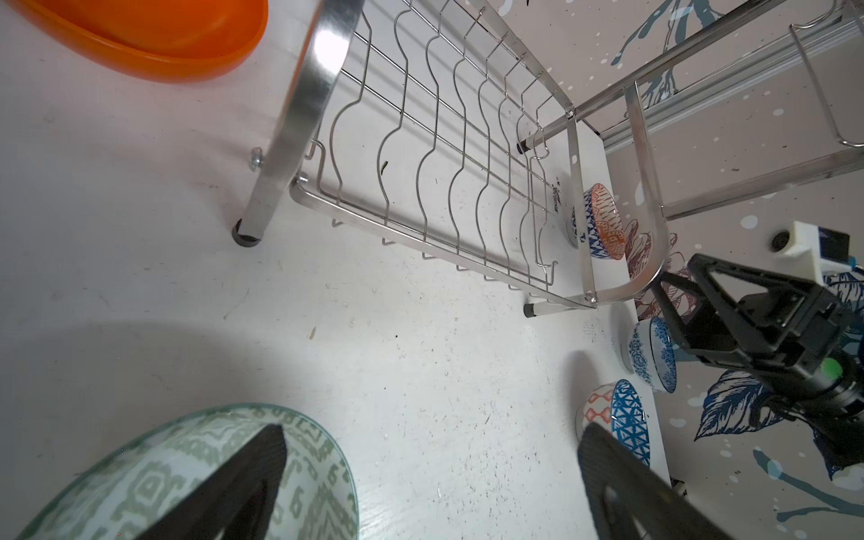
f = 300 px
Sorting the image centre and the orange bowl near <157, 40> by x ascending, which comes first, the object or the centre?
the object
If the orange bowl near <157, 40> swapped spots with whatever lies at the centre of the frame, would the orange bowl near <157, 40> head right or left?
right
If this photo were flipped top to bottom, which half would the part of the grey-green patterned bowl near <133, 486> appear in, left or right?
left
